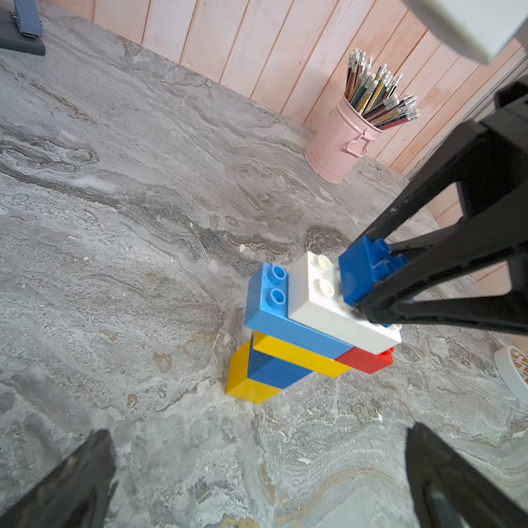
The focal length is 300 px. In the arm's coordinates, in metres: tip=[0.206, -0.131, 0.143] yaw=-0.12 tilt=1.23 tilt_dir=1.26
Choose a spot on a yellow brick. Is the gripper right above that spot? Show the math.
Yellow brick: at (269, 345)
Spot straight below the gripper: (160, 487)
Error right in the picture ≈ 0.024 m
Error up in the picture ≈ 0.051 m
Picture right, in the arm's axes = (cos(yaw), sin(yaw)) = (cos(-0.12), sin(-0.12)) = (0.993, -0.120)
Picture up, in the arm's axes = (-sin(yaw), cos(yaw)) = (0.120, 0.993)
Move = error right × picture right + error up × picture up = 0.024 × (0.993, -0.120) + 0.051 × (0.120, 0.993) = (0.030, 0.048) m
Target = tip + move = (0.206, -0.131) + (0.030, 0.048) = (0.236, -0.083) m
Length of the move = √(0.030² + 0.048²) = 0.057 m
Lined up (within 0.02 m)? 0.057 ≥ 0.02, so no
